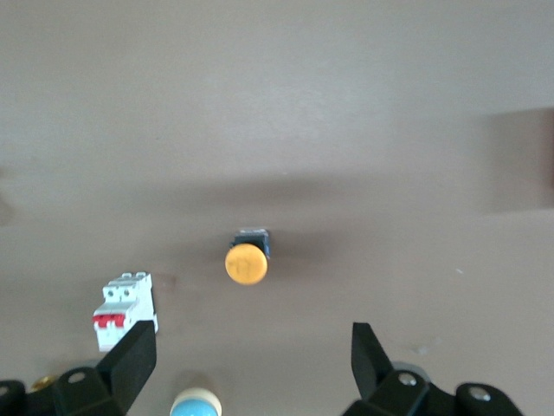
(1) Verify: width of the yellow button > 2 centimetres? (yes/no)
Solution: yes
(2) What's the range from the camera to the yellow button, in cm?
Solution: about 31.5 centimetres
